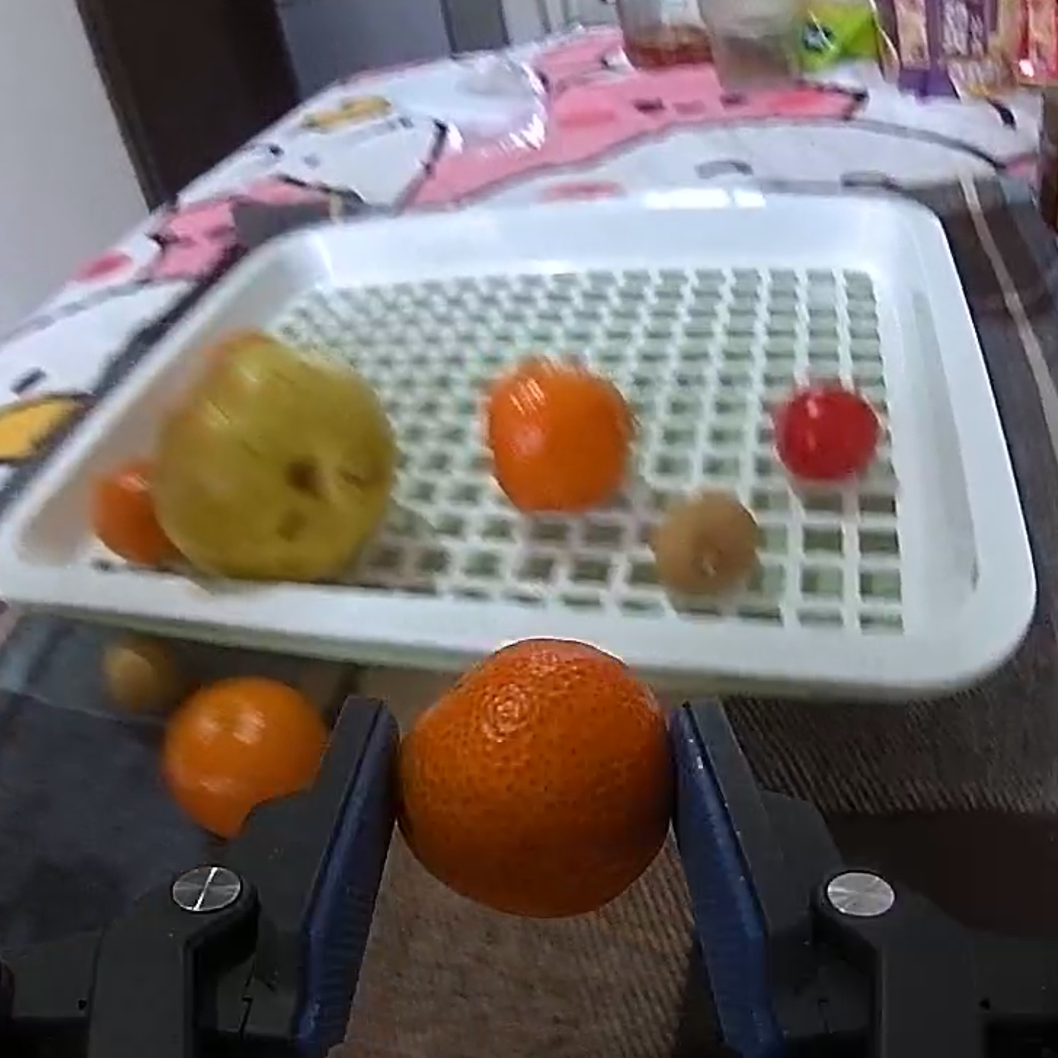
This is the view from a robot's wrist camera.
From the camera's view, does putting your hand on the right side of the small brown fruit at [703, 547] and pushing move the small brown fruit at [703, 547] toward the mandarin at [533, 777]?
yes
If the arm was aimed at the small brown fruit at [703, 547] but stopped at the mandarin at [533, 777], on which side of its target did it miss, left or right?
left
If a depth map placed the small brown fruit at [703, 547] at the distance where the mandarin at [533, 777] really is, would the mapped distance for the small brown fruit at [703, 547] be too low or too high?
too low
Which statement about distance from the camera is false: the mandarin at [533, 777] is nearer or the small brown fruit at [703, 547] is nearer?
the small brown fruit is nearer
